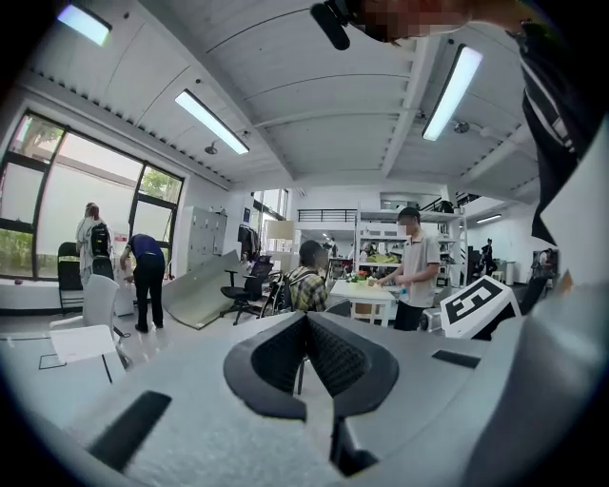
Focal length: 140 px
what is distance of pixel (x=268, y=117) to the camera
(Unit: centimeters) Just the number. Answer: 156.1
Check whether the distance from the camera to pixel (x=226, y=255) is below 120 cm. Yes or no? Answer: no
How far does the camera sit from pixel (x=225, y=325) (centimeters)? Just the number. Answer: 172.5
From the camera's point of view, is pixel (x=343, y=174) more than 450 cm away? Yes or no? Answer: no
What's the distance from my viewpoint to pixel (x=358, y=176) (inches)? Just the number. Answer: 108.5
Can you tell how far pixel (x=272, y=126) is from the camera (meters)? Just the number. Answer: 1.722
